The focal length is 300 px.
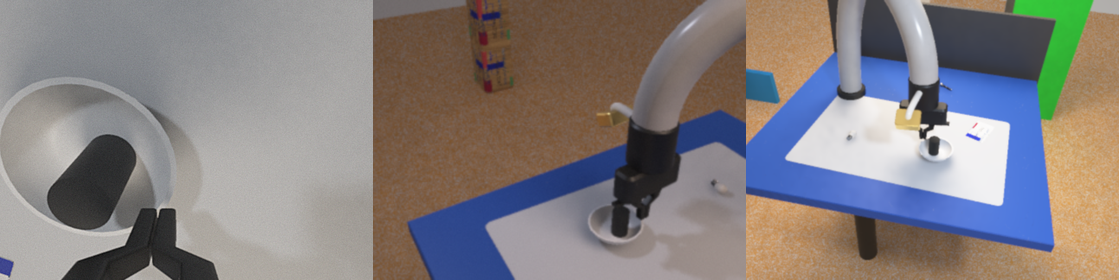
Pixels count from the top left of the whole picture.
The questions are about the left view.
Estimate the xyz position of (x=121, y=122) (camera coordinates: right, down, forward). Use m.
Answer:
(-0.034, -0.009, 0.164)

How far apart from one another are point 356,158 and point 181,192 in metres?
0.11

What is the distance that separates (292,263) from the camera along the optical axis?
202 mm

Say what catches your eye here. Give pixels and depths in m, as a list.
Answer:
- bowl [62, 132]: 0.170 m
- cylinder [93, 183]: 0.128 m

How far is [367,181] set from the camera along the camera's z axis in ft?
0.56

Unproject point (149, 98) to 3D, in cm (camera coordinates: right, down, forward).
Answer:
(-1.9, -2.2, 16.2)

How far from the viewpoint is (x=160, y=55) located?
152mm

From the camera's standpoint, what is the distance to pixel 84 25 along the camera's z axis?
14.9cm

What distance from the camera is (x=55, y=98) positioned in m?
0.15

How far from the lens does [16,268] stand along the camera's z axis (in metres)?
0.23

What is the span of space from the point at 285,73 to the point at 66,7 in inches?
4.35

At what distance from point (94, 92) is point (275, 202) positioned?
0.12 metres

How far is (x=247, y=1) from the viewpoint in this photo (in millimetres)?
138

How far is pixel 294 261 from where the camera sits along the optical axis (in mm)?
201
